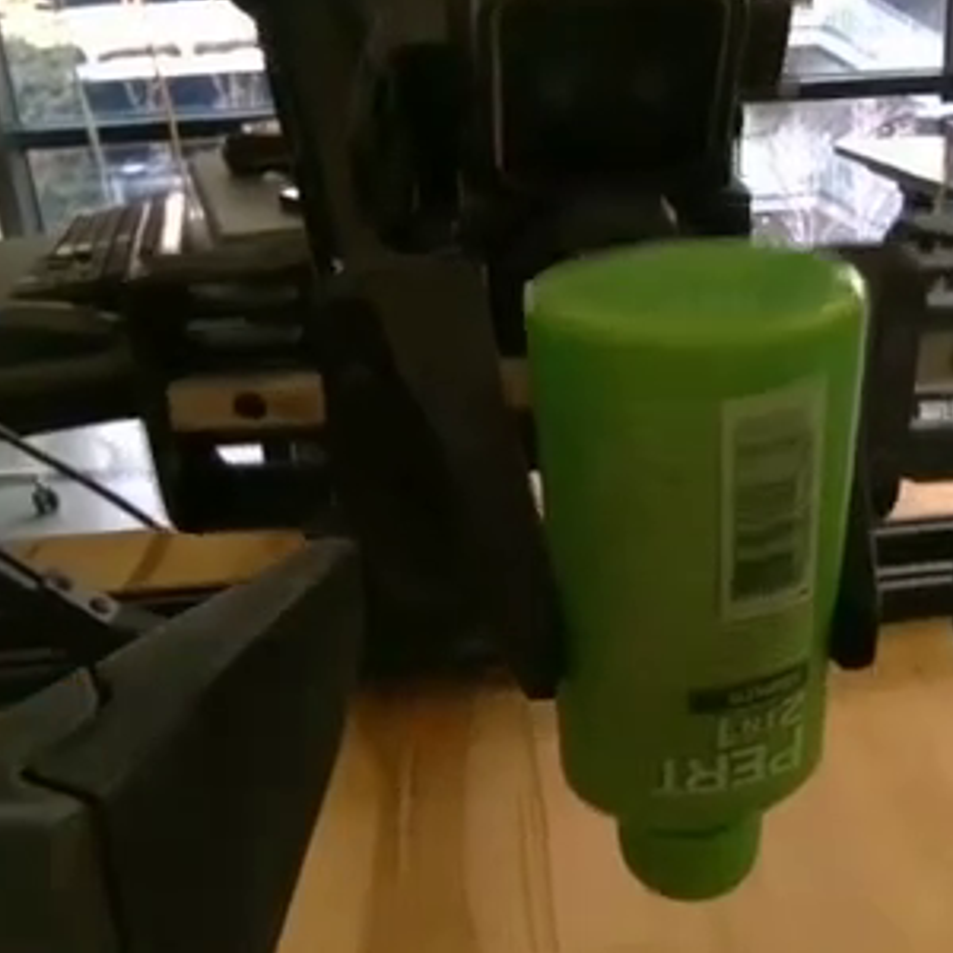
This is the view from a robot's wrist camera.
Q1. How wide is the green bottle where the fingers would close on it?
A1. approx. 0.033 meters

